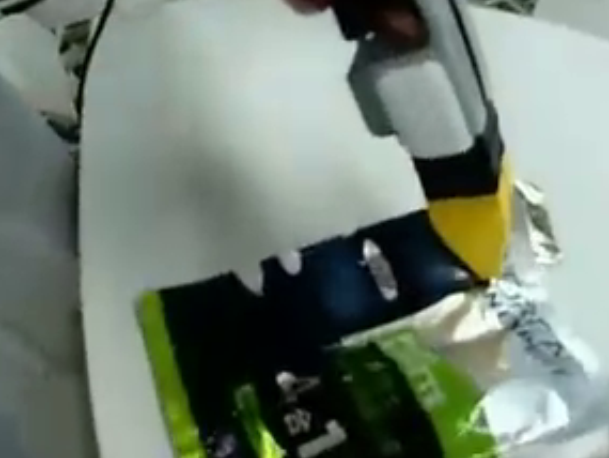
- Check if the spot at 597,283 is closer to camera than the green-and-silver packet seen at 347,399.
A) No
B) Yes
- A
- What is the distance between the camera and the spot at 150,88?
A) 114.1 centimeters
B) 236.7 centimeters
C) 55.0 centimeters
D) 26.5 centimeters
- D
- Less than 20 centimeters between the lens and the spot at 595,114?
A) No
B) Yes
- A
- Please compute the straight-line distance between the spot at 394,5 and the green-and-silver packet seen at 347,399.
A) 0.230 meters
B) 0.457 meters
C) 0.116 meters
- C
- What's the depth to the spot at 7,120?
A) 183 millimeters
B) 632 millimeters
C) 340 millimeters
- A
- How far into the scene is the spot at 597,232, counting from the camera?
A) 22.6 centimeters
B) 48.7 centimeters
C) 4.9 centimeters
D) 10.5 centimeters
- A
